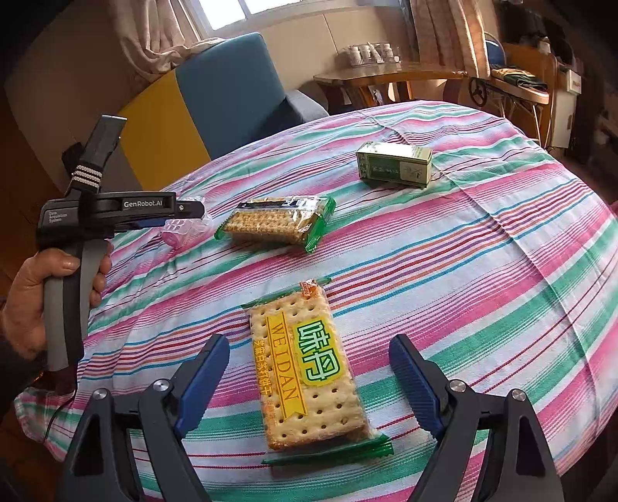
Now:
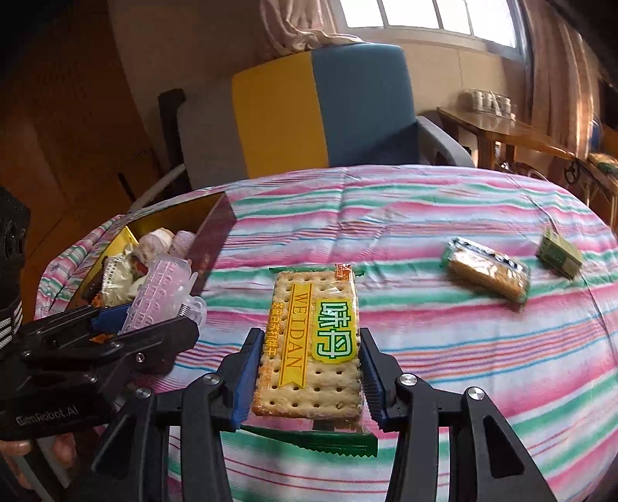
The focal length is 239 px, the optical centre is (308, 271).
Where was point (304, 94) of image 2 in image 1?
[176, 111]
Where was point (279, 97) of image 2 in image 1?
[156, 123]
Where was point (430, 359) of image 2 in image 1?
[192, 333]
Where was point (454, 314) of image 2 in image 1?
[223, 281]
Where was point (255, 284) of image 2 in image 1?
[109, 305]
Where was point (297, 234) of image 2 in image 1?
[138, 252]
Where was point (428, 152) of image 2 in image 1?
hidden
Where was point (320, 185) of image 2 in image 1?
hidden
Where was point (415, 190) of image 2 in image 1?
[236, 169]
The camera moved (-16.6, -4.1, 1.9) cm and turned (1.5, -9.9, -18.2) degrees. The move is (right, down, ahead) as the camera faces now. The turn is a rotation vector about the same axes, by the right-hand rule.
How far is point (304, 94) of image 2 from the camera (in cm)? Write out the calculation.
In image 1: (176, 111)
Lens distortion: too large to triangulate
Depth ≈ 74.4 cm
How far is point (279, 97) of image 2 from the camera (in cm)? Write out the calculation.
In image 1: (156, 123)
Lens distortion: too large to triangulate
Depth ≈ 77.0 cm
